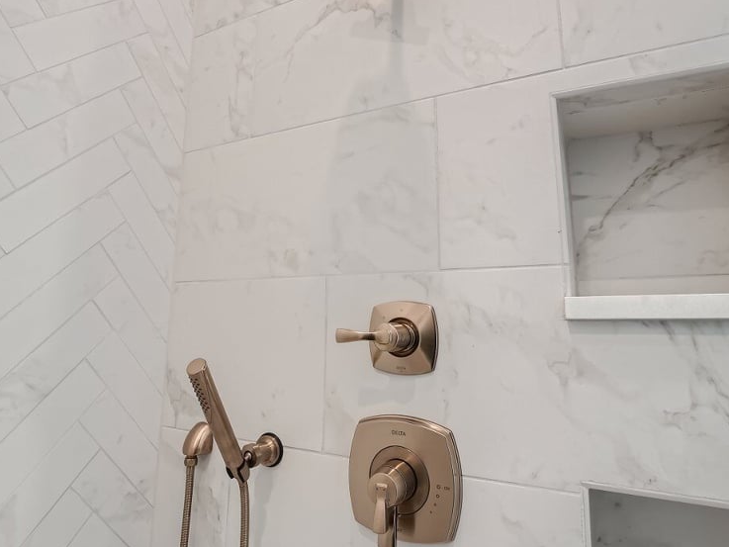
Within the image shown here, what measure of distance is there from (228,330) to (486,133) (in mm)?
595

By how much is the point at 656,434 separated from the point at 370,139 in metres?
0.60

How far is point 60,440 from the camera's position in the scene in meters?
0.88

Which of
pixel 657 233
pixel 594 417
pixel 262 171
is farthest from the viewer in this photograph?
pixel 262 171

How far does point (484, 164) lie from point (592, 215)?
216 millimetres

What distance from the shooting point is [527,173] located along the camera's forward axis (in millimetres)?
785

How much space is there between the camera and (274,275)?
3.23 ft

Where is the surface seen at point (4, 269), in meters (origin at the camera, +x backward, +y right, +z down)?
(-0.79, -0.57, -0.01)

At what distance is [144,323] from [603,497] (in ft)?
2.79

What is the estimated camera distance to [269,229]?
1.00 metres

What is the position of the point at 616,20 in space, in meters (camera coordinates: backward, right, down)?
(-0.75, 0.36, -0.37)

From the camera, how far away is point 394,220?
0.88m

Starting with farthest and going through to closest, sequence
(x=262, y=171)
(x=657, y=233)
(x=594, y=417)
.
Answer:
(x=262, y=171) > (x=657, y=233) > (x=594, y=417)

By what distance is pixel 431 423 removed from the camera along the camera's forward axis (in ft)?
2.64

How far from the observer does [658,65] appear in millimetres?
720

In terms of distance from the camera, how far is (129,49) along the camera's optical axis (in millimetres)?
1011

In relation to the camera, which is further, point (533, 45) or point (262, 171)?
point (262, 171)

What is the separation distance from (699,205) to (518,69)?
0.34 meters

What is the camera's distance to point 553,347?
743mm

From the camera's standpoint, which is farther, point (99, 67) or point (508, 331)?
point (99, 67)

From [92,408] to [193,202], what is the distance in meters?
0.45

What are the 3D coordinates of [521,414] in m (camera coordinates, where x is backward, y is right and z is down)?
(-0.76, 0.21, 0.19)

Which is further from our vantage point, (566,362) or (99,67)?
(99,67)
